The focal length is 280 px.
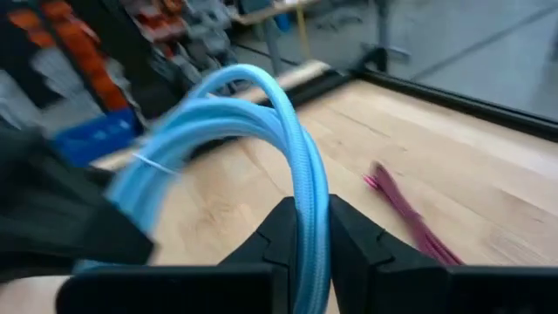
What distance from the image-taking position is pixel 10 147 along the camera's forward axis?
0.12m

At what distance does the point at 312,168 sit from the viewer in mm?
97

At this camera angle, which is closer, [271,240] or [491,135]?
[271,240]

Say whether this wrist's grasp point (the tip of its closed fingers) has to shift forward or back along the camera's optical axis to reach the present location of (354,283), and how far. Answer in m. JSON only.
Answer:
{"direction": "back", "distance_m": 0.042}

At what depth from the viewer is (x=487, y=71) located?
219.5 centimetres

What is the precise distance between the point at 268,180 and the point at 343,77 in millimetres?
301

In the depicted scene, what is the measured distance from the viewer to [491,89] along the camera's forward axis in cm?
197.6

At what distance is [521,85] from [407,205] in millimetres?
2350

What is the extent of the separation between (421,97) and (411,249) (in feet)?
1.56

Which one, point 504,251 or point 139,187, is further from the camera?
point 504,251

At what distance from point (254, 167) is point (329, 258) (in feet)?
1.06

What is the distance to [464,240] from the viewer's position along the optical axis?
26.8 centimetres

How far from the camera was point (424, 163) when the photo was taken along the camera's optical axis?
358mm

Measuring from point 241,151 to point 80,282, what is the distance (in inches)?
16.02

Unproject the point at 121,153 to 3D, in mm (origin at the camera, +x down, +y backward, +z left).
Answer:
(-8, -474, 268)

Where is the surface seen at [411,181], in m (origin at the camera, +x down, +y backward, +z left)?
(0.028, -0.337, -0.159)

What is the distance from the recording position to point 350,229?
7.4 centimetres

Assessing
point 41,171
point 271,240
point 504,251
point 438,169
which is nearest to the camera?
point 271,240

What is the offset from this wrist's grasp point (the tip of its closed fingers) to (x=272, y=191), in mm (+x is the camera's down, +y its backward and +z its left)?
(23, -252, 20)

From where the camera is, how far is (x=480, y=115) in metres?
0.41

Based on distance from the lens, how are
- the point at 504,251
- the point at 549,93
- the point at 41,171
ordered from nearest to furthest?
the point at 41,171, the point at 504,251, the point at 549,93

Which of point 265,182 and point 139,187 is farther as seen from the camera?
point 265,182

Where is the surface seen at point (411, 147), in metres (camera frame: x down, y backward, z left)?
(-0.015, -0.384, -0.180)

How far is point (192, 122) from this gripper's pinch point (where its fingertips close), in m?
0.08

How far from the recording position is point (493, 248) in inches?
10.16

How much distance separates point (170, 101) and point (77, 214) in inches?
14.35

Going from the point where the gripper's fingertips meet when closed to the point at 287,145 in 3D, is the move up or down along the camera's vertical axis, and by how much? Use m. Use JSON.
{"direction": "up", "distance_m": 0.023}
